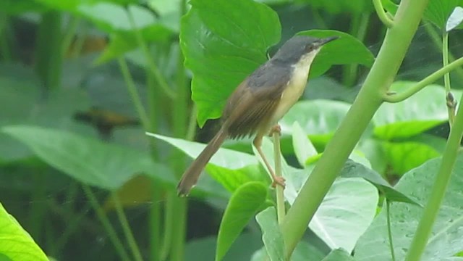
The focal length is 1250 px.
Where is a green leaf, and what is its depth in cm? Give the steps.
Pixel: (223, 164)
Edges: (147, 133), (268, 180)
Span in the image = √((268 − 147)² + (180 − 133)²) = 130 px
True span ≈ 7.0 cm
Distance from the camera = focal length × true span / span in the image = 1250 × 7.0 / 130 = 67.3 cm
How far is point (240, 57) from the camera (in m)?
0.542
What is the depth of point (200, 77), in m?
0.545
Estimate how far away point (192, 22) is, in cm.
53.5
